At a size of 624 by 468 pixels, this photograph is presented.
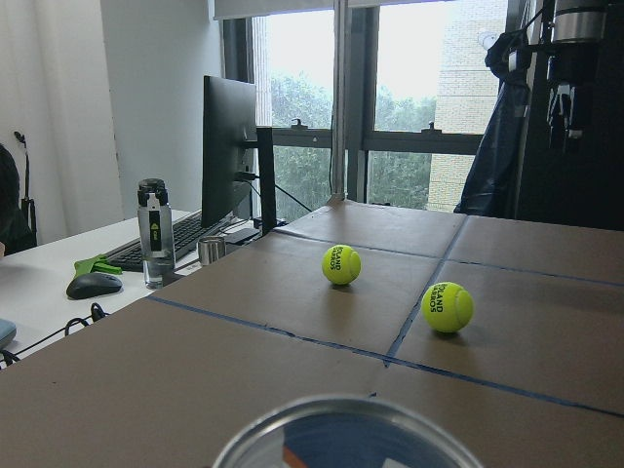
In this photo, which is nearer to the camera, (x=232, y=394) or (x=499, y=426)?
(x=499, y=426)

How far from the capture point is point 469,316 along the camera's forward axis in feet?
2.00

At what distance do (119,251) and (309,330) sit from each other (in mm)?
818

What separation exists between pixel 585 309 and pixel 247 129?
3.100ft

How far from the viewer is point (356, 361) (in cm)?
55.7

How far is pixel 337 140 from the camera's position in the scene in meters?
1.42

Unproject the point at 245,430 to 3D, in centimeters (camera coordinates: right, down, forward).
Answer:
(-6.5, 18.6, 43.6)

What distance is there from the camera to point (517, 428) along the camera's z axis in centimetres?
44.2

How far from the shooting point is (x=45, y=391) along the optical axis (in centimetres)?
49.1

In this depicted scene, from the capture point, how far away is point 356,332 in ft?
2.05

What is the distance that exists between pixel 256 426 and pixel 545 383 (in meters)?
0.33

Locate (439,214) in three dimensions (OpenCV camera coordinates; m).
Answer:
(0.367, -0.066, 1.312)

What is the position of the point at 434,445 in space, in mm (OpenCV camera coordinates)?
(113, 193, 419)

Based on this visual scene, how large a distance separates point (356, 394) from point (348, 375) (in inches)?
1.44

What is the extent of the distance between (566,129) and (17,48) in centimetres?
267.4

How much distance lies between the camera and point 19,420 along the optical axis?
0.45 metres

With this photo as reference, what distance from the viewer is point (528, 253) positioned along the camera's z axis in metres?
0.96

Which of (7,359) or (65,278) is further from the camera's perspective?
(65,278)

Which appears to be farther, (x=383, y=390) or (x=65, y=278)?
(x=65, y=278)

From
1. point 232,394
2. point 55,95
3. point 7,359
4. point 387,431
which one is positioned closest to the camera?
point 387,431

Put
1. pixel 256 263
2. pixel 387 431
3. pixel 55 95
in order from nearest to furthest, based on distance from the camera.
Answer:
pixel 387 431, pixel 256 263, pixel 55 95

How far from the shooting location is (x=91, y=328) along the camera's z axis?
24.87 inches
